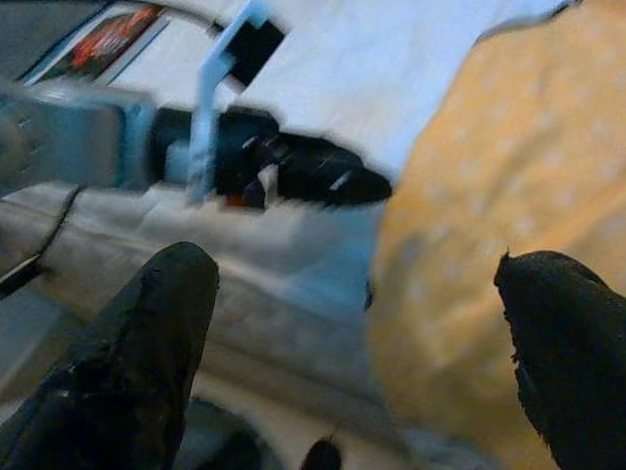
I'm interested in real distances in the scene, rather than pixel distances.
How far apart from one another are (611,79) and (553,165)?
6.6 centimetres

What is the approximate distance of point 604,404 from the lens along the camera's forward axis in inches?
2.63

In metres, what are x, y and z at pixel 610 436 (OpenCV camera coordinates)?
(0.043, 0.029, 0.065)

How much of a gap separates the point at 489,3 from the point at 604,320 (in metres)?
0.380

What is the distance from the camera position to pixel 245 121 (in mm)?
252

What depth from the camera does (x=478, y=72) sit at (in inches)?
12.75

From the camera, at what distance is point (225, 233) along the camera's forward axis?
15.95 inches

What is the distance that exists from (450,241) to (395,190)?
0.050 metres

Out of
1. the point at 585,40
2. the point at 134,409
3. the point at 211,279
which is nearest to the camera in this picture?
the point at 134,409

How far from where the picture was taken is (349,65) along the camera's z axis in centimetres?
40.1

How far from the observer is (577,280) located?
82 millimetres

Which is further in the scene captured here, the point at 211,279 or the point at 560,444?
the point at 211,279

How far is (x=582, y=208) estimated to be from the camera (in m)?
0.241

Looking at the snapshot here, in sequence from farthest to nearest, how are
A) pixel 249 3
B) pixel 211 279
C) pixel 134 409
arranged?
pixel 249 3 > pixel 211 279 > pixel 134 409

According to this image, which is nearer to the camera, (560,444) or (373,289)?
(560,444)

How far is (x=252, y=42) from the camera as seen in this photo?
0.227 meters

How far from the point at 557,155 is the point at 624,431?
22.6cm

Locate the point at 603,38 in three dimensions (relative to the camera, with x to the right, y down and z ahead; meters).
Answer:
(0.190, -0.129, 0.292)

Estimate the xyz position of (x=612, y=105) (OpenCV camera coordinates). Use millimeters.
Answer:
(167, -72, 250)

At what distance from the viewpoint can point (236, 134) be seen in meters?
0.248

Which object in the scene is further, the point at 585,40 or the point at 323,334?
the point at 323,334

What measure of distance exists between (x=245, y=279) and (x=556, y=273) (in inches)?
14.16

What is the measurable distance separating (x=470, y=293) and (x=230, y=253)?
8.58 inches
